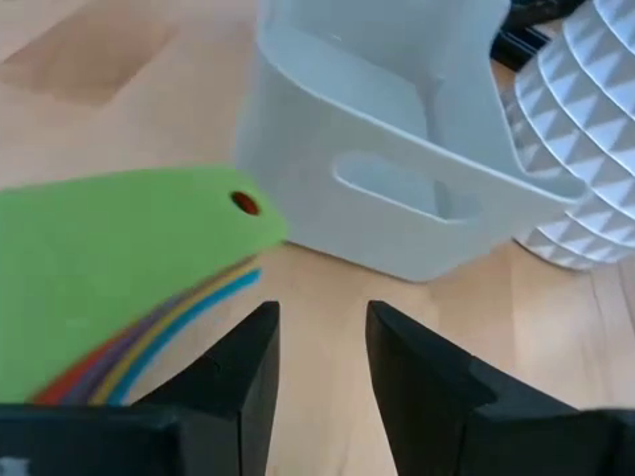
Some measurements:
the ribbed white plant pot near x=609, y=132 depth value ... 22.0 cm.
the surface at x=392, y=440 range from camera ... 8.8 cm.
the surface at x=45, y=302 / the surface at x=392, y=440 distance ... 7.2 cm.
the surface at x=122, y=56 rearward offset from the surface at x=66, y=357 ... 14.9 cm.
